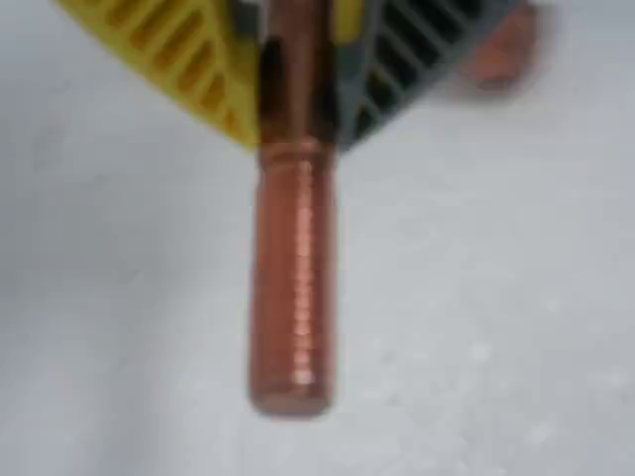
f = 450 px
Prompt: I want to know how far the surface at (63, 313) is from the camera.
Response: about 19 cm

